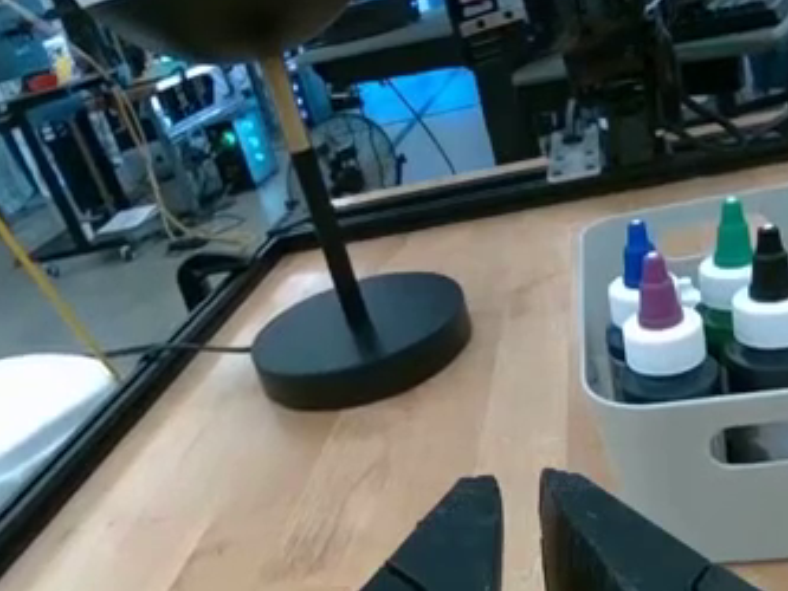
the small dark bottle near column 779, row 348 L/R of the gripper - Right
gripper advance needed to reach the small dark bottle near column 779, row 348 - 157 millimetres
